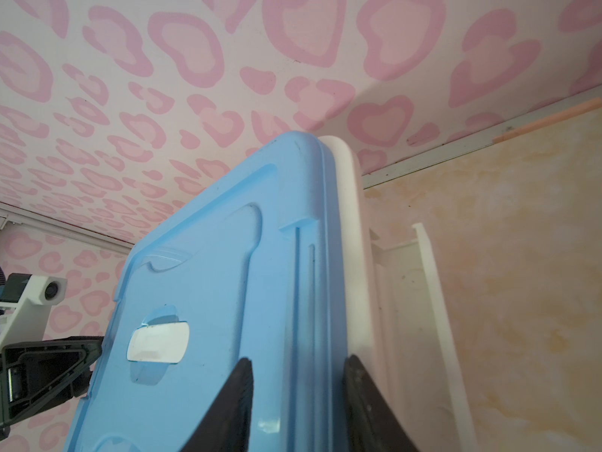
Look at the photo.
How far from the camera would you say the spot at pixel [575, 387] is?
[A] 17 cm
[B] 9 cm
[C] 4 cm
A
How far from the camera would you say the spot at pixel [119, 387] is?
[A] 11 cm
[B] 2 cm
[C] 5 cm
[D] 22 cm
D
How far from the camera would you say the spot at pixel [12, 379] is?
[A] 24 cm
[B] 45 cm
A
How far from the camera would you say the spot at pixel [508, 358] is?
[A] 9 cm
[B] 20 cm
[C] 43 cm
B
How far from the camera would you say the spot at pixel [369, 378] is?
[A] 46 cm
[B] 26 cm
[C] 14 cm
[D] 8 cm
D
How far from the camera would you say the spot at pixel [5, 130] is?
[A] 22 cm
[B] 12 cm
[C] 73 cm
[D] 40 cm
D
